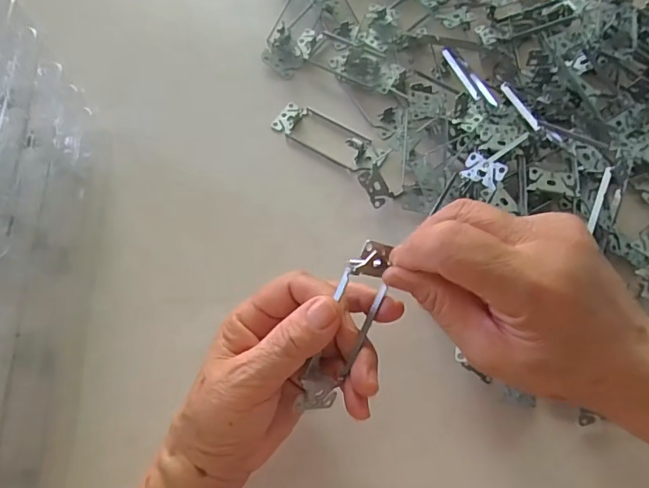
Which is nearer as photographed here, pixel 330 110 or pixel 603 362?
pixel 603 362

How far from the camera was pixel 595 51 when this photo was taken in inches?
16.48

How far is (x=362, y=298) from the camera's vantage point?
0.28 meters

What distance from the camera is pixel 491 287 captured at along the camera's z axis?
0.20 metres

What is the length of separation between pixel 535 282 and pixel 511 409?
0.18 meters

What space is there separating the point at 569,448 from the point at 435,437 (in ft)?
0.29

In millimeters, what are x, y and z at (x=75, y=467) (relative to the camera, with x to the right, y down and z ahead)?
(-170, 152, 322)

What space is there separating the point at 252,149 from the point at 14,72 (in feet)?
0.60

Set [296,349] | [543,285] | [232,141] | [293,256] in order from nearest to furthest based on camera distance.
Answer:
[543,285], [296,349], [293,256], [232,141]

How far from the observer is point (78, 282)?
0.36 metres

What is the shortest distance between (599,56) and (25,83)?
46.5cm

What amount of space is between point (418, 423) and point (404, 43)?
0.35m

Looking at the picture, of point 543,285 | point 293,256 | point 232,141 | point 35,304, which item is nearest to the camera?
point 543,285

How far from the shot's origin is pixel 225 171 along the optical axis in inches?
16.69

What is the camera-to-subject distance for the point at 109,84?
437 millimetres

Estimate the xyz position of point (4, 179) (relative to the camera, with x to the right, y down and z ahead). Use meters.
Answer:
(-0.205, -0.041, 0.301)

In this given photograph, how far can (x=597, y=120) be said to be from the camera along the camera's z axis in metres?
0.41

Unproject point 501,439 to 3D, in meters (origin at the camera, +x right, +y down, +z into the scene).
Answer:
(0.123, 0.136, 0.327)

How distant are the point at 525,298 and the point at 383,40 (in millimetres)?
348

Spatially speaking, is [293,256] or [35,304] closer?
[35,304]

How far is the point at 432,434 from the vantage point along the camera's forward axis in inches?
12.98

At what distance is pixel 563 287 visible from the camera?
0.20 m

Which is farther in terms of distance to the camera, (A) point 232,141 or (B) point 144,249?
(A) point 232,141
